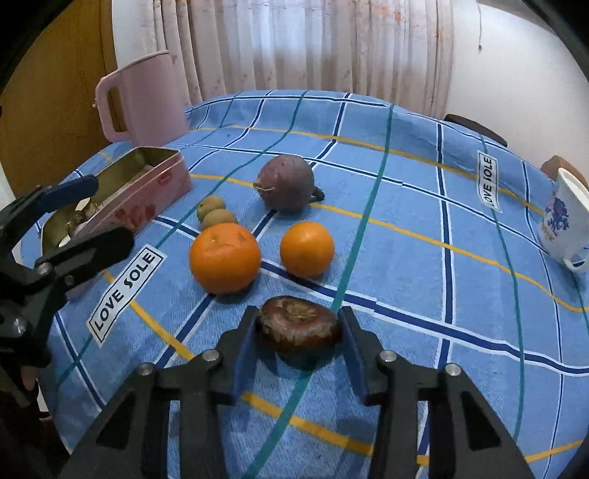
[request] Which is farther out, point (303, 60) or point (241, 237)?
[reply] point (303, 60)
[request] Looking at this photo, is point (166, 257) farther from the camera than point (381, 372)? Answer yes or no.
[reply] yes
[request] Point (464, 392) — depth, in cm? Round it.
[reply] 5 centimetres
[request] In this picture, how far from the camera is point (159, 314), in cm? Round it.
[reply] 13 centimetres
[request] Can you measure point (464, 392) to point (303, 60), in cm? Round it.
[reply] 136 centimetres
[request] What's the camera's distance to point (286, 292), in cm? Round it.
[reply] 14 centimetres
